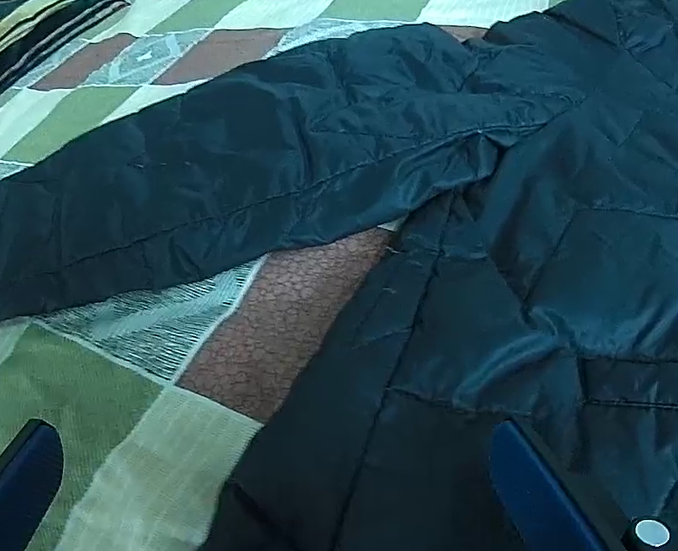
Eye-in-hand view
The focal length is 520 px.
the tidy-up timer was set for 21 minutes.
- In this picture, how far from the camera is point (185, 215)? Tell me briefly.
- Around 22.7 centimeters.
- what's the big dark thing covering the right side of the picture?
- a black puffer jacket
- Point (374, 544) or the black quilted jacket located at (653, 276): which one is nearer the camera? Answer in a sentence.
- Point (374, 544) sits closer.
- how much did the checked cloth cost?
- can't tell from the photo
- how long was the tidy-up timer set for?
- it was set for 21 minutes.
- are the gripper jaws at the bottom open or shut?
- the gripper jaws are open.
